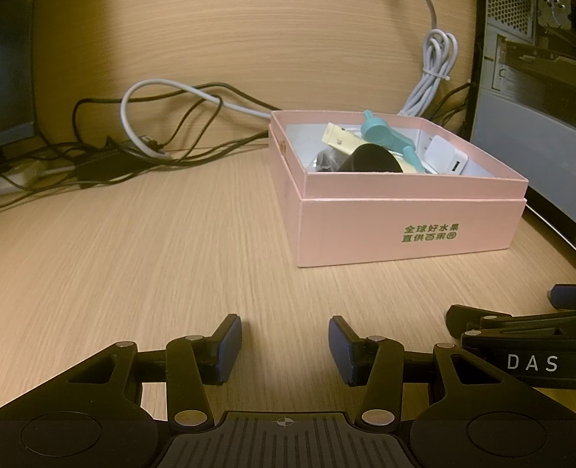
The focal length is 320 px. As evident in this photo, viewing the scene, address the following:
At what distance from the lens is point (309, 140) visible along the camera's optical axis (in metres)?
0.36

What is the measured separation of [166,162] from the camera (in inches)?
14.06

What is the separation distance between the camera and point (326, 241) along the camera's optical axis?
0.673 ft

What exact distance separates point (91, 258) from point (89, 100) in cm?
25.0

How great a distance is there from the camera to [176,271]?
210mm

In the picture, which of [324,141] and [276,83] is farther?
[276,83]

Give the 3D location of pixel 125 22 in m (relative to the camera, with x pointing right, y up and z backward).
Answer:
(-0.218, 0.289, -0.314)

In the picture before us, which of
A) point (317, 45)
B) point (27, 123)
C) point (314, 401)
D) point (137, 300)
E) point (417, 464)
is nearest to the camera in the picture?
point (417, 464)

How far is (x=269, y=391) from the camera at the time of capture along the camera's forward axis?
13.8 cm

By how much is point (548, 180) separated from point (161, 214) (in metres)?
0.39

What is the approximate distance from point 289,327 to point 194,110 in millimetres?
343

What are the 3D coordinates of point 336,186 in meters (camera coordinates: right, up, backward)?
(0.029, 0.028, -0.186)

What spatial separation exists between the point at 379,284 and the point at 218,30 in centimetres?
36.6

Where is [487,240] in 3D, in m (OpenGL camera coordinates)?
(0.169, -0.004, -0.229)

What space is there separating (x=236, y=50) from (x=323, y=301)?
34.5 cm

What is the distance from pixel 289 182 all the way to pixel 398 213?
78 millimetres

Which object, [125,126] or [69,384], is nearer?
[69,384]

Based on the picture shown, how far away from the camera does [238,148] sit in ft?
1.41

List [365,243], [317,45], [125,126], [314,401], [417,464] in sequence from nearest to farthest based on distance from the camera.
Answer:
1. [417,464]
2. [314,401]
3. [365,243]
4. [125,126]
5. [317,45]

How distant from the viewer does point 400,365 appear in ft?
0.26

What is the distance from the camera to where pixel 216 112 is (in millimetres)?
373

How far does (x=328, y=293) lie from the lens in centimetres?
19.6
